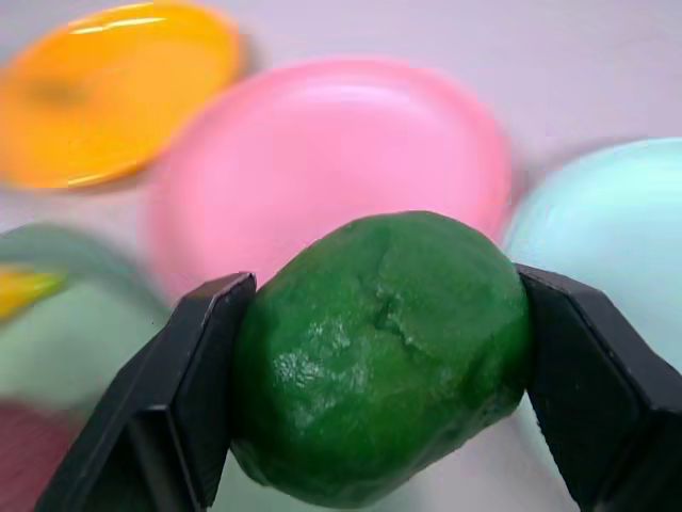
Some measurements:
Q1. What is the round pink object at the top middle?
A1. Plate

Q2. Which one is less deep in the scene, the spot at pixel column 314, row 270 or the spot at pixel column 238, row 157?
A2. The spot at pixel column 314, row 270

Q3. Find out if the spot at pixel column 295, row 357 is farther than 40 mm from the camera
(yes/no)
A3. Yes

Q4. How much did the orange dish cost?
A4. Can't tell from the photo

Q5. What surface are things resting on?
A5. A pale, plain surface

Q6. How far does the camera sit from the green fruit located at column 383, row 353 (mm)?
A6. Roughly 69 mm

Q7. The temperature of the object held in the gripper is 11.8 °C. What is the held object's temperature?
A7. The held object's temperature is 11.8 °C.

